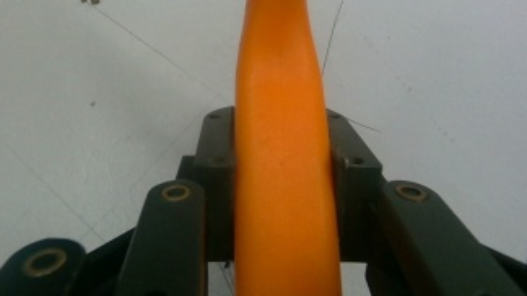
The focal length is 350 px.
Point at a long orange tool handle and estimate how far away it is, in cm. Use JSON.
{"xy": [287, 239], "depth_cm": 7.2}
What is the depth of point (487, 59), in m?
0.209
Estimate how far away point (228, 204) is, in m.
0.077
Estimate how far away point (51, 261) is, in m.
0.057
